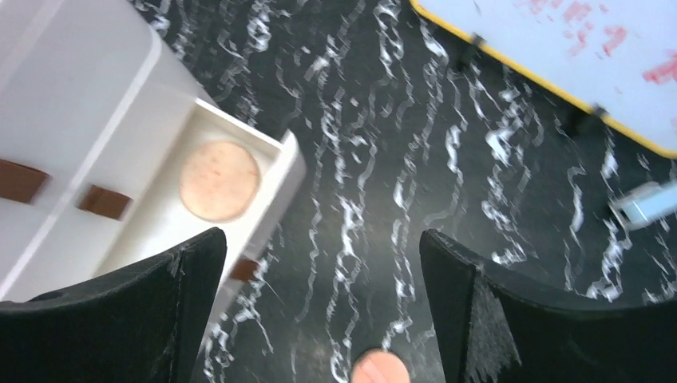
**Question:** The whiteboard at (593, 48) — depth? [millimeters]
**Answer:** It's 344 mm away.

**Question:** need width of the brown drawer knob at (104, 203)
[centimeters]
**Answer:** I'd say 2.0 cm.

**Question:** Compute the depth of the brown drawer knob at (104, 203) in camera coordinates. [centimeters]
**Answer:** The brown drawer knob at (104, 203) sits about 26.2 cm away.

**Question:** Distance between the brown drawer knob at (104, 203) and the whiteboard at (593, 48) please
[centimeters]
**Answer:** Straight line: 46.8 cm.

